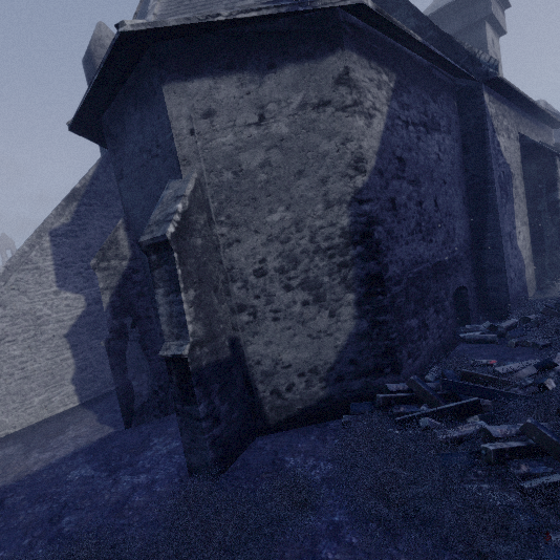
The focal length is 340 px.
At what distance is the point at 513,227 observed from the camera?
445 inches

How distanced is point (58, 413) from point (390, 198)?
36.5 ft

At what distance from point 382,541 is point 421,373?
4.12 metres

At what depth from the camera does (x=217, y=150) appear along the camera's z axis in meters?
6.05

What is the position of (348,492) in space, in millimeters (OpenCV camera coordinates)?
(864, 2701, 4184)

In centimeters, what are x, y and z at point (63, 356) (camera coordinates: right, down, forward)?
(-685, 241, 1023)

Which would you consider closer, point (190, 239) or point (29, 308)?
point (190, 239)

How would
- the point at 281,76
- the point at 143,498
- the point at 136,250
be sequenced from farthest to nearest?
the point at 136,250, the point at 281,76, the point at 143,498

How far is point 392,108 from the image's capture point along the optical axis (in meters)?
7.27

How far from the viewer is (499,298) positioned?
10556 mm

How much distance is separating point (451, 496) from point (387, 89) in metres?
7.22

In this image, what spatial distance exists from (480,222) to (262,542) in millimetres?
10421

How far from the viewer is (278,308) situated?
6.32 metres

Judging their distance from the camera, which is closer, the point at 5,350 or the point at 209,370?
the point at 209,370

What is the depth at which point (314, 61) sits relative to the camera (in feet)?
20.0

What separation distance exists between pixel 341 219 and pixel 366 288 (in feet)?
4.55

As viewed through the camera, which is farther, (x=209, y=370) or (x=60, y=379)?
(x=60, y=379)

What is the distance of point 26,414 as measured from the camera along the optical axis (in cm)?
938

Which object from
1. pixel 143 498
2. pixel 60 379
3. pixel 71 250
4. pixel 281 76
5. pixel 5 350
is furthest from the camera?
pixel 71 250

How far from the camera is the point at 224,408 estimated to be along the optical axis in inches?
227

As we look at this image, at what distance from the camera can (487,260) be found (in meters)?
10.6

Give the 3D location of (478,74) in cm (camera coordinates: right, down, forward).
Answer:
(554, -572, 989)

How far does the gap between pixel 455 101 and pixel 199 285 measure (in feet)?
31.2
